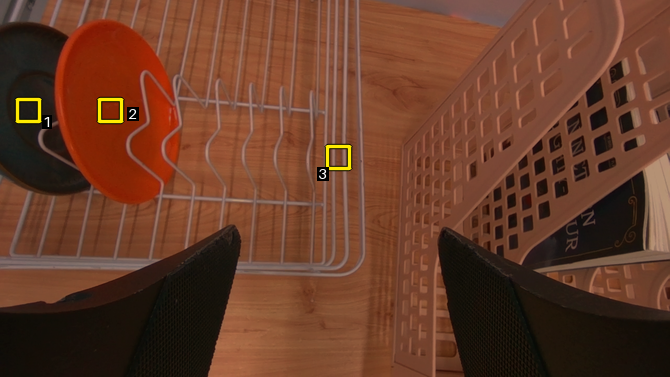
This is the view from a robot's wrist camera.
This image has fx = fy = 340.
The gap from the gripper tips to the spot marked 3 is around 26.5 centimeters.
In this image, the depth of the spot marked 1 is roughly 26.6 centimeters.
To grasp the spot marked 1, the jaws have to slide left.
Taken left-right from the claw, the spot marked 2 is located 18.8 centimeters left.
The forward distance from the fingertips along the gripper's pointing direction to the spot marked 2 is 14.5 centimeters.
